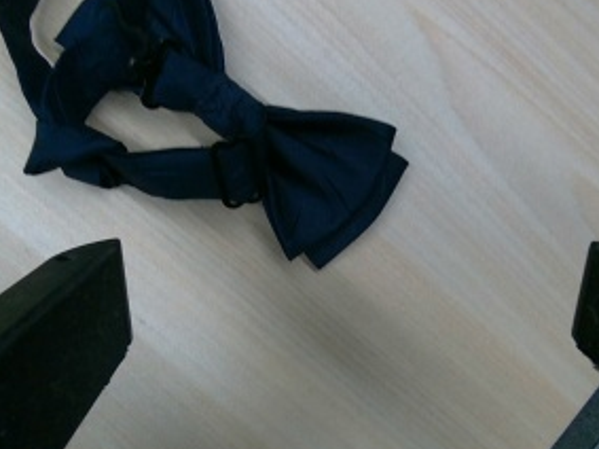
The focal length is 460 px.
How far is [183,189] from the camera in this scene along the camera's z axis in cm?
14.2

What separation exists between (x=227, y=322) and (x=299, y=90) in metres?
0.085

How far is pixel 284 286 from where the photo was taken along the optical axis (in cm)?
16.2

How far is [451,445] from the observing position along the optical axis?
16.6cm

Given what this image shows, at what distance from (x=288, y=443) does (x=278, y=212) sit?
0.082m

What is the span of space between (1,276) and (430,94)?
0.161 metres

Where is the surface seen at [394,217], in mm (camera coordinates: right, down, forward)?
(34, -3, 165)

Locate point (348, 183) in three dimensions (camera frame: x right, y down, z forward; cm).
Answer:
(1.6, -1.3, 15.0)

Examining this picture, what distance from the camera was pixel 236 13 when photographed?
161 mm

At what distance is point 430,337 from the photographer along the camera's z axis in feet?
0.543

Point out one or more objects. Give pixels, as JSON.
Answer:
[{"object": "bow tie", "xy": [212, 140]}]

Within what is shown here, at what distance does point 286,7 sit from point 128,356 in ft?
0.436

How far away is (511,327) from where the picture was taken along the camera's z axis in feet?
0.551

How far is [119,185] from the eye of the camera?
0.508 feet

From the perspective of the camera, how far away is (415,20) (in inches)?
6.51
